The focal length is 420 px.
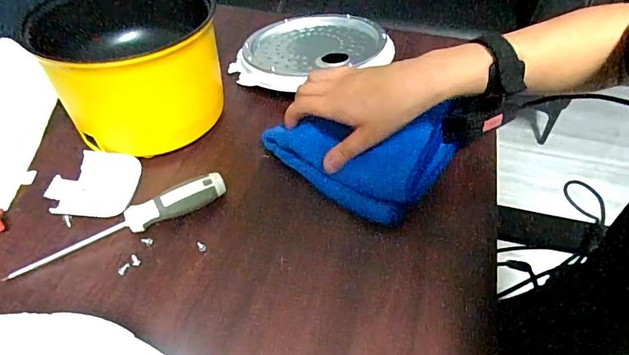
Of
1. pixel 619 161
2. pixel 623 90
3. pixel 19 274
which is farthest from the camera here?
pixel 619 161

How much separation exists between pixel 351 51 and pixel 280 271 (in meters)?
0.309

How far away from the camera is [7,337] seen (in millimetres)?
255

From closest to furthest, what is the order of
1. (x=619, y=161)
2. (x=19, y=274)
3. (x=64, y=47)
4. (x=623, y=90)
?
(x=19, y=274), (x=623, y=90), (x=64, y=47), (x=619, y=161)

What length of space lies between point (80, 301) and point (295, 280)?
170 mm

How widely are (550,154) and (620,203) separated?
11.8cm

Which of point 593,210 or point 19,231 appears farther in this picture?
point 593,210

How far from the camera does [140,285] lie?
1.154 feet

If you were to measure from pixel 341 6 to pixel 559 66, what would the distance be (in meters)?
1.738

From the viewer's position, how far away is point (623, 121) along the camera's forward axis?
50.0 cm

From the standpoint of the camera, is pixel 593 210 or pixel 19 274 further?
pixel 593 210

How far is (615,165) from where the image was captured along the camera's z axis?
548mm

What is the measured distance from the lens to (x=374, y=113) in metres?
0.384

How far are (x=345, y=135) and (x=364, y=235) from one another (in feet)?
0.339

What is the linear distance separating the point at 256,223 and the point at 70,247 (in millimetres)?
159

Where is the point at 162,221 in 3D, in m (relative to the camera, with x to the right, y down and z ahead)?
(-0.137, 0.039, 0.385)

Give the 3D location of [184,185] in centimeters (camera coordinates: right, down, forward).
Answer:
(-11.8, 0.7, 38.8)

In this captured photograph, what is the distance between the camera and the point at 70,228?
1.265ft

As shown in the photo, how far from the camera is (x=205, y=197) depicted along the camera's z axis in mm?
391

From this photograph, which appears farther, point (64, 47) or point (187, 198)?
point (64, 47)

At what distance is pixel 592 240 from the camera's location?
0.502 meters

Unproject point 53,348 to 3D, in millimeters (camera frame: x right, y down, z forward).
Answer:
(-160, 105, 266)

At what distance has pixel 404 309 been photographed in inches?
13.66
